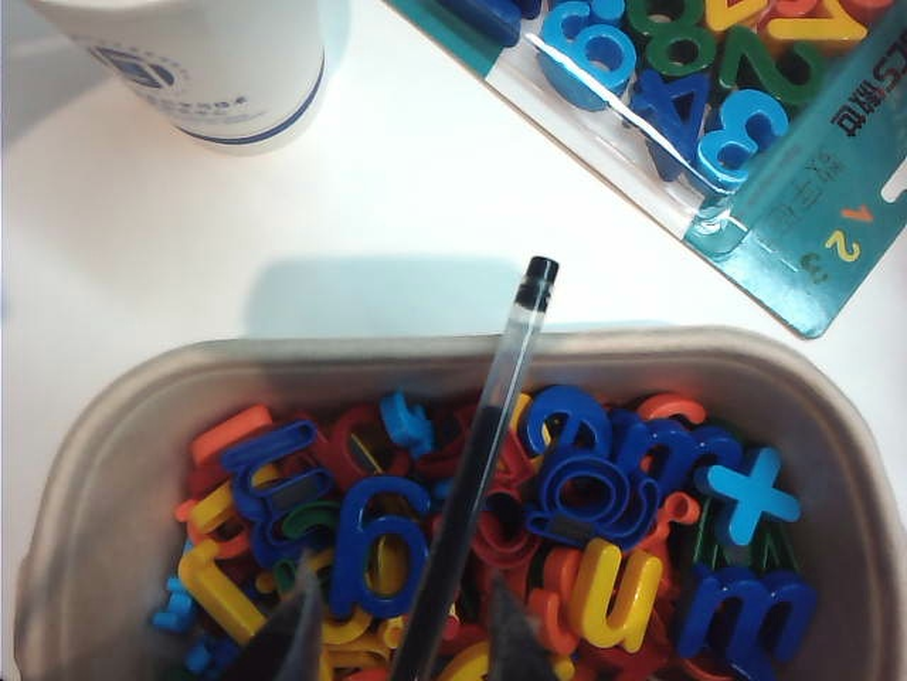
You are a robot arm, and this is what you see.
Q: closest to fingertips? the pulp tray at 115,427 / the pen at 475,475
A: Go with the pen.
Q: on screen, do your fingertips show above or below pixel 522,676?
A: The fingertips appear above pixel 522,676 in the picture.
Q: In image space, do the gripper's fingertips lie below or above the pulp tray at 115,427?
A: The gripper's fingertips appear below the pulp tray at 115,427 in the photo.
